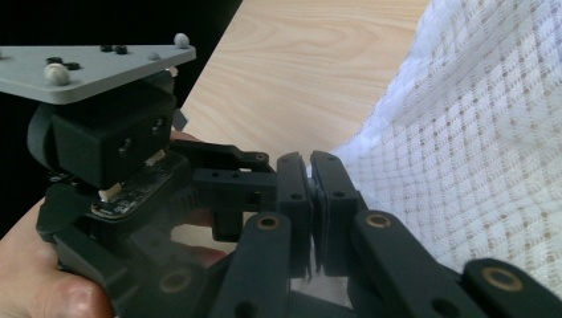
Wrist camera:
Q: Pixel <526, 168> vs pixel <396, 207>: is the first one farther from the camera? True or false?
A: False
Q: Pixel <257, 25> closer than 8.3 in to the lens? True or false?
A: False
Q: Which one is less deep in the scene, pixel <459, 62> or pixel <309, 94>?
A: Pixel <459, 62>
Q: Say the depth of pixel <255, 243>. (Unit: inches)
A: Approximately 2.4 in
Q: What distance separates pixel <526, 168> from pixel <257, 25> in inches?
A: Approximately 11.6 in
